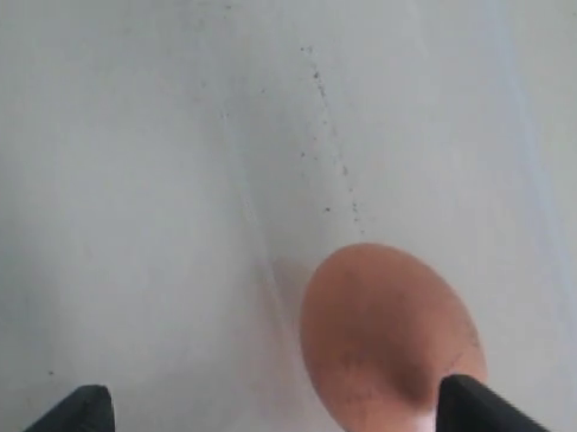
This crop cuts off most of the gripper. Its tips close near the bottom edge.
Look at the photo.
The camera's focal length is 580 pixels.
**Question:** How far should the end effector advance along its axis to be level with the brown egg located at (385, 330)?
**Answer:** 1.2 cm

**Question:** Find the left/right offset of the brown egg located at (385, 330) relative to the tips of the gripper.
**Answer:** right 2.4 cm

